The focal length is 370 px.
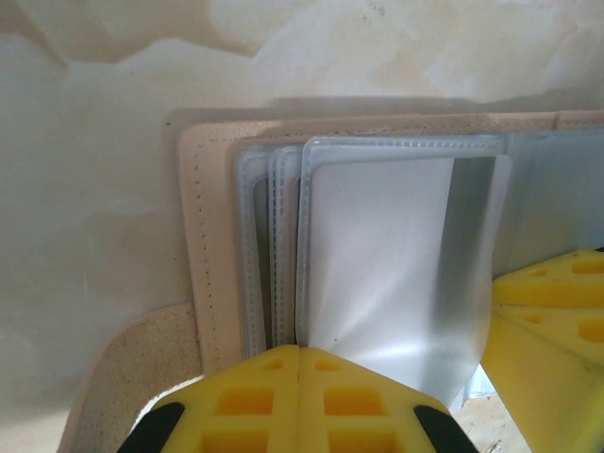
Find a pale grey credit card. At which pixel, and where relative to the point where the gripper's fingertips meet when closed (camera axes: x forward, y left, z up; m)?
(377,255), offset (0.001, -0.020, 0.028)

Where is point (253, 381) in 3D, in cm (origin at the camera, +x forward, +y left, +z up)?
(7.1, 0.8, -2.9)

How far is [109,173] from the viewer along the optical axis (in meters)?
0.073

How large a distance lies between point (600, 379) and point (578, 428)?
1.4 centimetres

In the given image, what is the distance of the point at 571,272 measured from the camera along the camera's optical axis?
112 millimetres

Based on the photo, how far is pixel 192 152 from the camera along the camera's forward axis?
77 millimetres

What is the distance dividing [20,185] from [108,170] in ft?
0.051

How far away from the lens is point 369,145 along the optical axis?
0.282 feet

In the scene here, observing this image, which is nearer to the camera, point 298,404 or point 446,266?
point 298,404

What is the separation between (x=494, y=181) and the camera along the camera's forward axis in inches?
3.95

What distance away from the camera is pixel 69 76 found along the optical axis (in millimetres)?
66

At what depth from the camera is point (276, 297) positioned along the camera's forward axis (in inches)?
3.54

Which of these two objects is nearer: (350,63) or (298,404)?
(298,404)

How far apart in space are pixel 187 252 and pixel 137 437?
0.130 feet

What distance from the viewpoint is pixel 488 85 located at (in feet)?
0.325

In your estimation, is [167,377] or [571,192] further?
[571,192]

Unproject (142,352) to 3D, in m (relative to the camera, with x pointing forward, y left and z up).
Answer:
(0.087, 0.036, -0.029)

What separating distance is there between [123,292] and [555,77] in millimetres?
130
